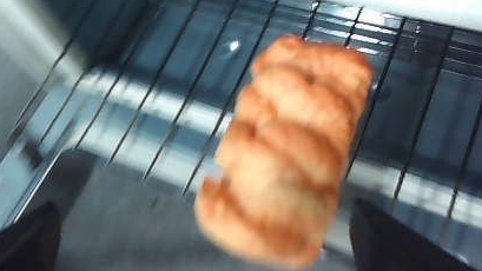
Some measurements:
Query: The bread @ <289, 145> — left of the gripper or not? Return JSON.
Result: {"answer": false}
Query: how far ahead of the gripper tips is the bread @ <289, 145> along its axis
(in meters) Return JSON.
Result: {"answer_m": 0.088}
